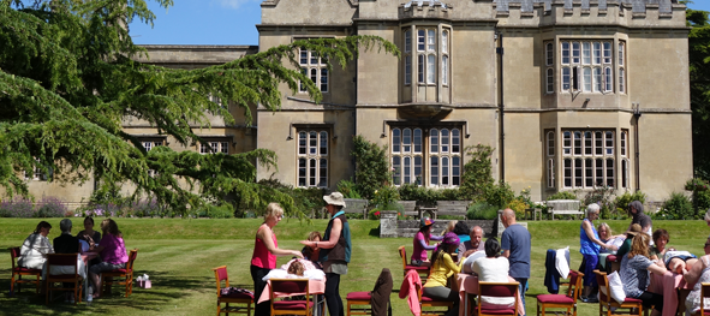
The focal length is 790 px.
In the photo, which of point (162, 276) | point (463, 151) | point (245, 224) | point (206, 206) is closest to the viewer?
point (206, 206)

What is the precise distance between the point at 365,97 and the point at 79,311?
781 inches

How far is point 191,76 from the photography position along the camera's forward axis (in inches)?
481

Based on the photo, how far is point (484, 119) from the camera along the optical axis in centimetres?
2925

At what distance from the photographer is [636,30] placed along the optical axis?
30.2 metres

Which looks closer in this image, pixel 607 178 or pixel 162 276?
pixel 162 276

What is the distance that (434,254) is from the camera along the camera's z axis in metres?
9.77

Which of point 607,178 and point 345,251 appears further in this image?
point 607,178

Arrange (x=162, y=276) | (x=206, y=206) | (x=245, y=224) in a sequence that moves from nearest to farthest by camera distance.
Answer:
1. (x=206, y=206)
2. (x=162, y=276)
3. (x=245, y=224)

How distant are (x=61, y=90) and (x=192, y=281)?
153 inches

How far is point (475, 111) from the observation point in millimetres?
29278

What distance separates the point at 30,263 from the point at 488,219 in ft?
50.3

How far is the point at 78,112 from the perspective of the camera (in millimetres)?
9583

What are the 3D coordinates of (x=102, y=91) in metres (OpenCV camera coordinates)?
(-4.01, -1.05, 12.64)

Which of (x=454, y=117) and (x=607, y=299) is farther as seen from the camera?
(x=454, y=117)

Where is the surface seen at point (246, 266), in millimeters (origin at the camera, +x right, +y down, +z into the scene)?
(-2128, 2130, 15595)

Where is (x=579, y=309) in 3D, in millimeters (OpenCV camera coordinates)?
(3124, 2105, 10933)

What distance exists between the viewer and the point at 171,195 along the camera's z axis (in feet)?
38.1

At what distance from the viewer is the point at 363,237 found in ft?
74.2

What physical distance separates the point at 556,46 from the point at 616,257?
20085mm

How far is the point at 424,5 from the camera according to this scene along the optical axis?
2887 centimetres

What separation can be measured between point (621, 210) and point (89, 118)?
22.1 metres

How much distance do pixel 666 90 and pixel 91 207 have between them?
2202 centimetres
